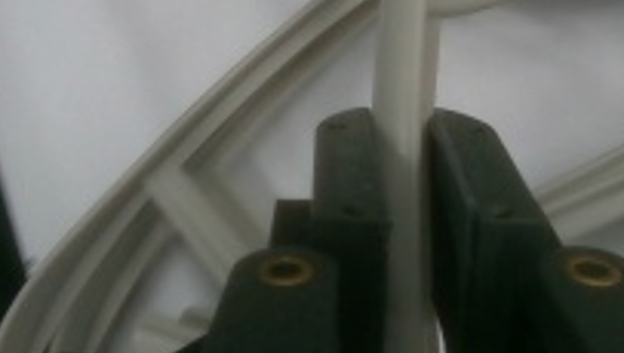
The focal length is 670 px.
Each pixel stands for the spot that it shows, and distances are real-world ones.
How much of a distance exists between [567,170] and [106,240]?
0.427 ft

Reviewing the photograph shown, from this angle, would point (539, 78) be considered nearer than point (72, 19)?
Yes

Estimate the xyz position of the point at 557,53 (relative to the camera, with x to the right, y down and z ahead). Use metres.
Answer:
(0.074, -0.037, 0.197)

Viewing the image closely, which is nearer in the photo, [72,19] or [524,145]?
[524,145]

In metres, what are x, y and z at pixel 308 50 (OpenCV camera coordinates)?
(-0.001, -0.038, 0.199)

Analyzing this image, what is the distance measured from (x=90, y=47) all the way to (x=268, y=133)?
0.248 ft

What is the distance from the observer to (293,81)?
203mm

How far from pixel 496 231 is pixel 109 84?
18.6cm

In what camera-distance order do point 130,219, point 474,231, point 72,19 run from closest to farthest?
point 474,231
point 130,219
point 72,19

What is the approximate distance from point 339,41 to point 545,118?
66 millimetres

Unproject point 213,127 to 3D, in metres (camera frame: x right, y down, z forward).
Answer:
(-0.028, -0.014, 0.192)

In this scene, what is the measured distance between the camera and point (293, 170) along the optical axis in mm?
207

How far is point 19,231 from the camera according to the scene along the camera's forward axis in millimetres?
223

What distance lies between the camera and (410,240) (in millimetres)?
87

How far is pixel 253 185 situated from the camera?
0.684ft

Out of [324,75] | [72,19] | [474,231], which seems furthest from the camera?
[72,19]

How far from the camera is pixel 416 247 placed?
0.087m

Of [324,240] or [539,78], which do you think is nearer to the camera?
[324,240]

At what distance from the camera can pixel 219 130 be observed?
194 mm

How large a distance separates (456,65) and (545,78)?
1.05 inches

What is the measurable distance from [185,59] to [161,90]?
13 millimetres

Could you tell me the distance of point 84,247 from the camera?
0.604 ft

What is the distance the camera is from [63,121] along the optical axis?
23.0 centimetres
